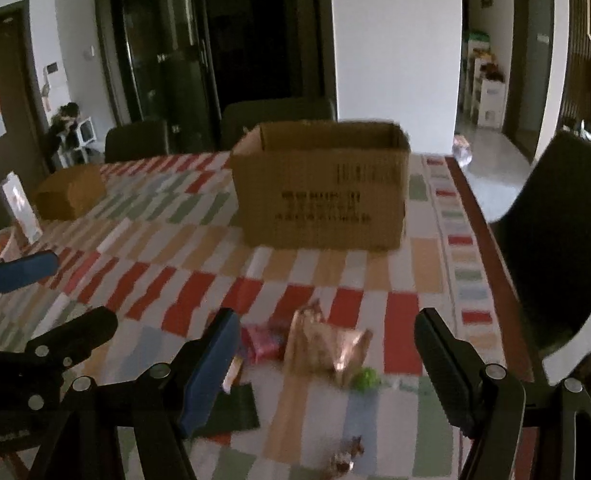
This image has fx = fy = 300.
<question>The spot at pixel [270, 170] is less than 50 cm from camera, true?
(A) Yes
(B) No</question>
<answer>A</answer>
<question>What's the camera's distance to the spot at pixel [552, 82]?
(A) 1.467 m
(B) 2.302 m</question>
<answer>A</answer>
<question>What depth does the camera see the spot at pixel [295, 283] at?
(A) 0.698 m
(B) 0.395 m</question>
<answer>B</answer>
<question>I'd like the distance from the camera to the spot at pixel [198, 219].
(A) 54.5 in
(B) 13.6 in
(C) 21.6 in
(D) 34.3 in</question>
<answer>C</answer>
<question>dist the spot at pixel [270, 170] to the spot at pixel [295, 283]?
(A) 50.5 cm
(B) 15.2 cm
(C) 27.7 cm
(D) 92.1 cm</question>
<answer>B</answer>
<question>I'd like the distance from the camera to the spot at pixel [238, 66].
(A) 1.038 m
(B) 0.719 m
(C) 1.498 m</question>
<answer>C</answer>
